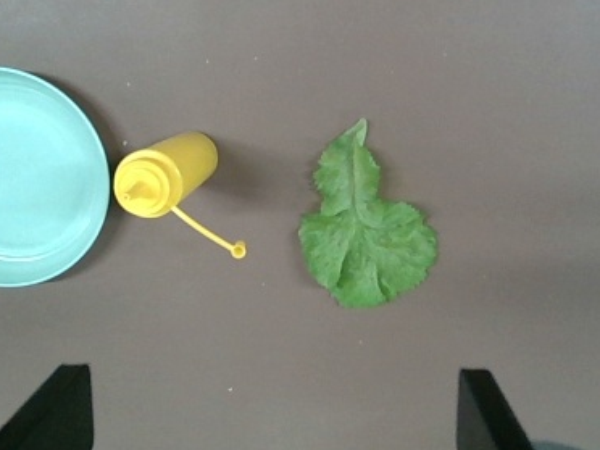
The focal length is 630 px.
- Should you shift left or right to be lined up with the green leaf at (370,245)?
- Right.
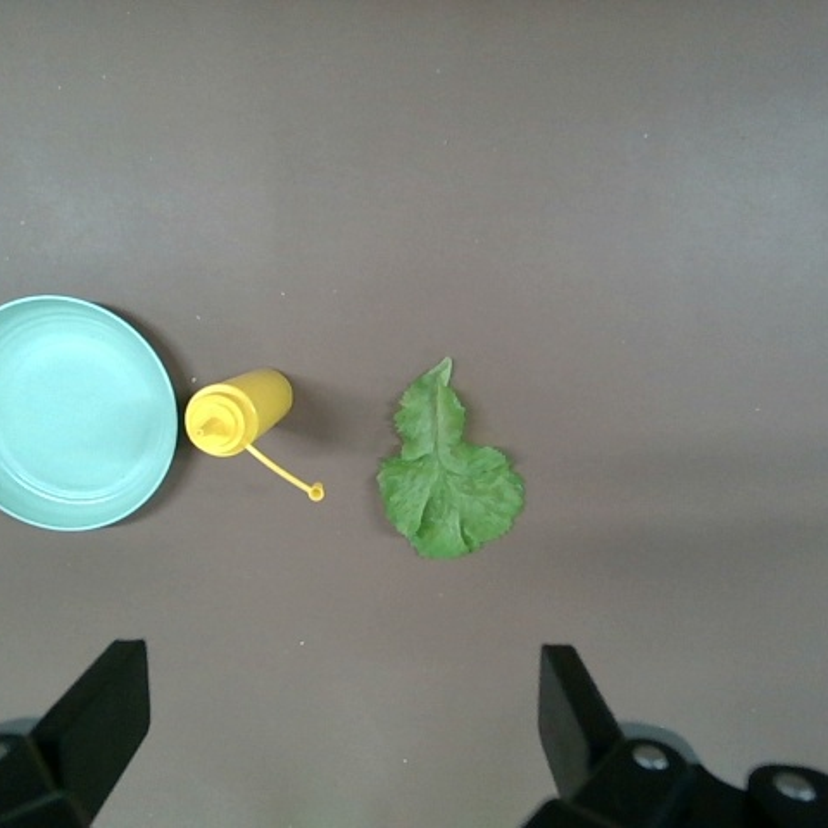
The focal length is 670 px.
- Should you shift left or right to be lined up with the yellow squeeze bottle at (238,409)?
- Left.
